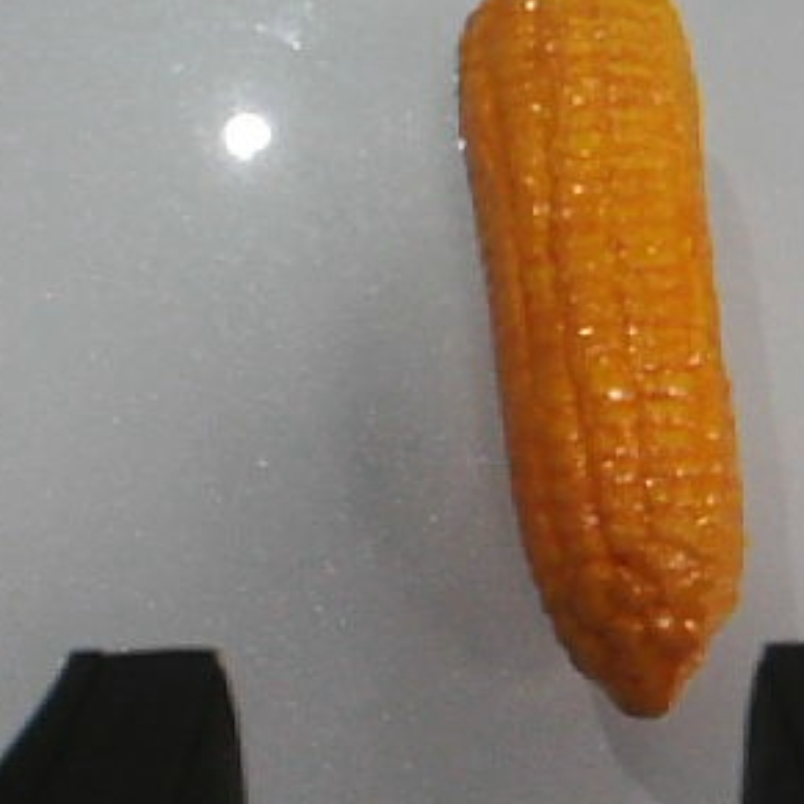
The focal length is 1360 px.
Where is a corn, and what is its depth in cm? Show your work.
Pixel: (606, 363)
Endpoints: (495, 347), (720, 322)
Size in the image = √((720 - 495)² + (347 - 322)²) = 226 px
True size ≈ 3.7 cm
Depth = focal length · true size / size in the image = 1360 · 3.7 / 226 = 22.3 cm
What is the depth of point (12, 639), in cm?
25.4
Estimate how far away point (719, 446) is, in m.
0.214
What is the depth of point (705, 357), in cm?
21.8
